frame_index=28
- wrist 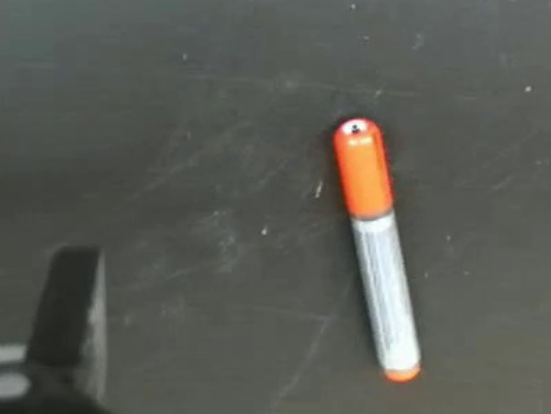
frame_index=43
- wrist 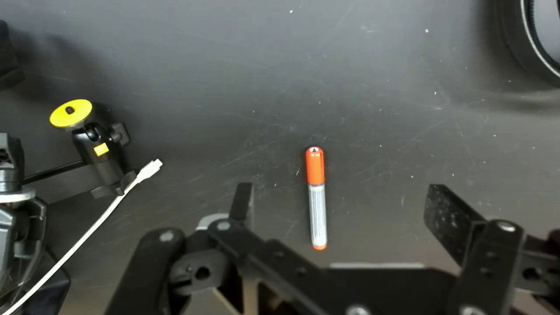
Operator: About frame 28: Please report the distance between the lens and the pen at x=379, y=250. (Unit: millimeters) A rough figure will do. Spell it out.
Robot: four hundred twenty-four millimetres
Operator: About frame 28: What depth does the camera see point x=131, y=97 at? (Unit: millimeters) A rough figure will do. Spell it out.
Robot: three hundred eighty-eight millimetres
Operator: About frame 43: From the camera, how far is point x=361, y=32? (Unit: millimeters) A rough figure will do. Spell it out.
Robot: two hundred eighty-three millimetres
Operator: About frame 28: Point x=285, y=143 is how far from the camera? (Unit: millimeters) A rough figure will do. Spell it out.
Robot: four hundred nine millimetres
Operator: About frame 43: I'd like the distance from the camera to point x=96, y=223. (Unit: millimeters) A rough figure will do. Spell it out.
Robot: three hundred sixty-six millimetres
